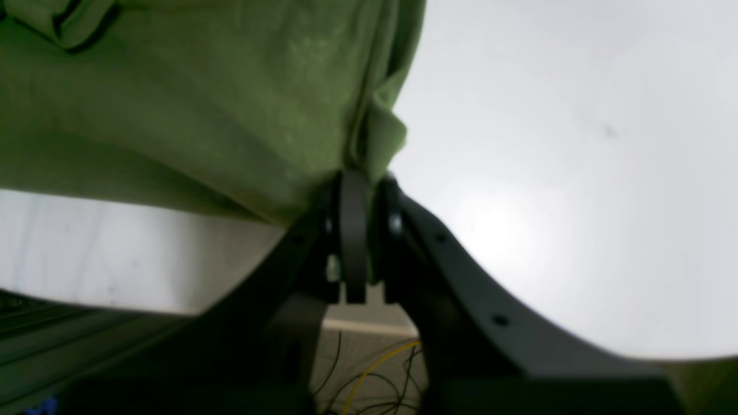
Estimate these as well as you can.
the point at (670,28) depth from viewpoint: 12.1 centimeters
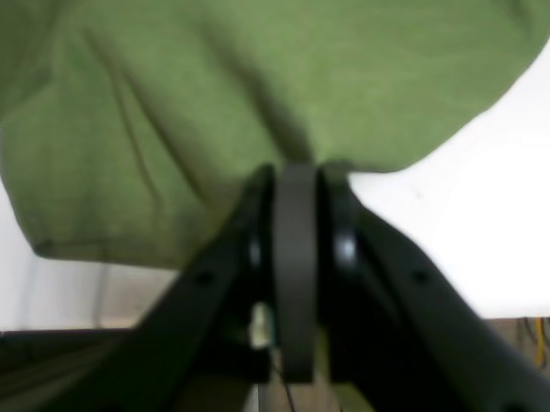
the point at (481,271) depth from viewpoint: 17.9 centimeters
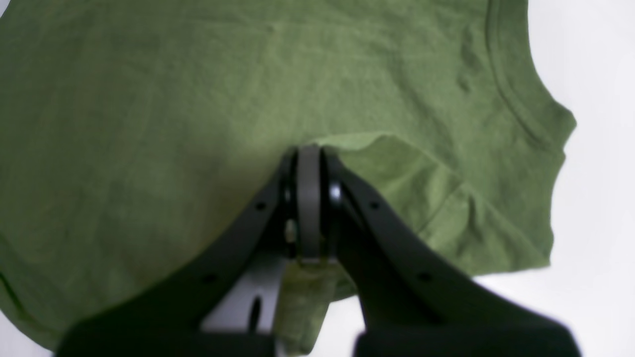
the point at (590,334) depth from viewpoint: 15.7 centimeters
